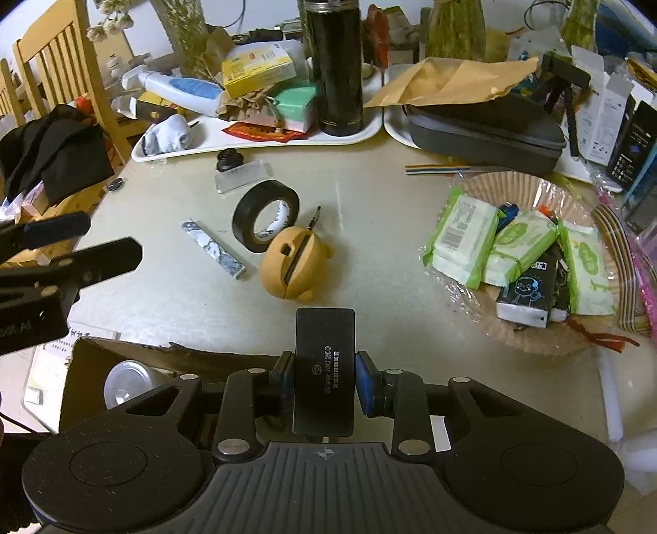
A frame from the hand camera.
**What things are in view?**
A table holds a roll of black tape, a small tan round case, green and white packets in a basket, a dark bottle and trays of clutter, with a cardboard box and wooden chairs nearby.

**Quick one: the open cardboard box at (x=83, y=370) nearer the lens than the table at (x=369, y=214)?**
Yes

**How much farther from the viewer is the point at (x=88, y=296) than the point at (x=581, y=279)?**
Depth difference is 99mm.

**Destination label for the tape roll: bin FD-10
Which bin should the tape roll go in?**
Bin FD-10

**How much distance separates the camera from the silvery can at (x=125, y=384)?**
Depth: 197mm.

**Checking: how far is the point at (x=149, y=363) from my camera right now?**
Approximately 240mm.

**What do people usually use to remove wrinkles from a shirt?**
A clothes iron

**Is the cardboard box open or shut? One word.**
Open

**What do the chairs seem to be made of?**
Light wood

